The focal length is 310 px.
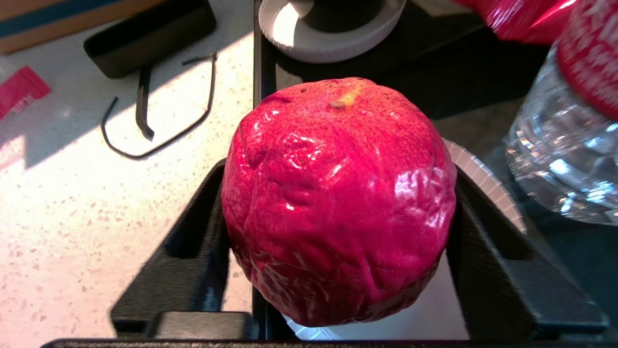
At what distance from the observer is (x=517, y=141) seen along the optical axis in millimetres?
137

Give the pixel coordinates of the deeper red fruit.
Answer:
(337,197)

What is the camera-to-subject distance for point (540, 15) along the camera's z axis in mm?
149

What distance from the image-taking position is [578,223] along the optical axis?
0.138 meters

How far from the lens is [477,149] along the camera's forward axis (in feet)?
0.554

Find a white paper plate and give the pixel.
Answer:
[483, 178]

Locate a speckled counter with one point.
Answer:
[73,203]

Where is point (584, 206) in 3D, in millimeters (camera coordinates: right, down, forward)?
(107, 12, 120)

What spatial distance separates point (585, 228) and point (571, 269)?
20 millimetres

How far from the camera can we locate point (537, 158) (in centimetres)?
12.3

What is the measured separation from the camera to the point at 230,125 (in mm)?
224

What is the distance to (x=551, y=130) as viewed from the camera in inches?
4.33

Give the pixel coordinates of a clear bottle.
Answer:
[565,145]

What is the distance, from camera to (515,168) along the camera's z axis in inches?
5.65

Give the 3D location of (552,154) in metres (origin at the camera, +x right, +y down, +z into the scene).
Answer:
(0.090, -0.007, 0.114)
